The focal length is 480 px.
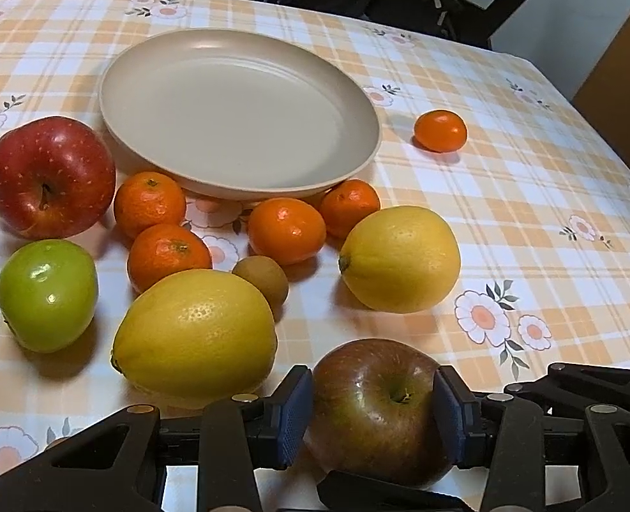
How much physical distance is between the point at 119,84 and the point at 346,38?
0.917ft

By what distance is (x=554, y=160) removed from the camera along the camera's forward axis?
1.440ft

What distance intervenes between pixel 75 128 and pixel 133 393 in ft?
0.41

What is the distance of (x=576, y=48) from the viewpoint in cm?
121.6

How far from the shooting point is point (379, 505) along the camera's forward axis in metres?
0.14

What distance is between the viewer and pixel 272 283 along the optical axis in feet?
0.74

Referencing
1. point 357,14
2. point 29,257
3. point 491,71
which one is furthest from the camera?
point 357,14

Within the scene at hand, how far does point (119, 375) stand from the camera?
19.3 cm

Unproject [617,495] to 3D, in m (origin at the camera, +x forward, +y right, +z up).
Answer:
(0.055, 0.045, -0.037)

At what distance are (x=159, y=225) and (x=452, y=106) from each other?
0.33 meters

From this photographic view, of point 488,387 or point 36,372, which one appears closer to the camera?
point 36,372

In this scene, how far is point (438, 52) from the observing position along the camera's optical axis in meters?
0.54

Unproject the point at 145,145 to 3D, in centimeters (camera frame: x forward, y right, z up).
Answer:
(27.6, -10.5, 6.7)

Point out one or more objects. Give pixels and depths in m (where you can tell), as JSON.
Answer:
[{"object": "red apple", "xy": [50, 178], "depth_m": 0.193}, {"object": "small brown fruit", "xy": [260, 280]}, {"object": "green apple", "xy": [46, 294], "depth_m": 0.166}, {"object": "checked tablecloth", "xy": [540, 216], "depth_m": 0.363}, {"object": "empty beige plate", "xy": [150, 76], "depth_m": 0.318}, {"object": "dark red-brown apple", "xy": [380, 411], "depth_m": 0.146}]

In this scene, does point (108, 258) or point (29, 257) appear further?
point (108, 258)

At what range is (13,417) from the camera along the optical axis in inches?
6.51

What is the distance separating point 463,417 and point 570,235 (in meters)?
0.32

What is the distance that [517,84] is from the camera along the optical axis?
54.7 cm
